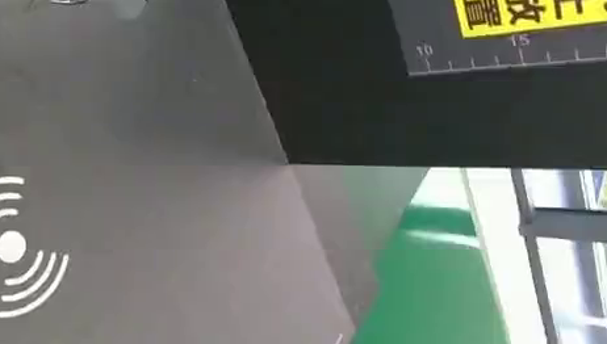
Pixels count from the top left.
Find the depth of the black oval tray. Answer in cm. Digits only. Not in this picture.
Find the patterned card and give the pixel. Not in this picture.
What's the depth to point column 302, row 279? Answer in cm. Digits only. 33.5
Point to a white wireless symbol. column 5, row 246
What distance is point column 469, row 26 from the camera at? Answer in cm. Digits only. 21.5
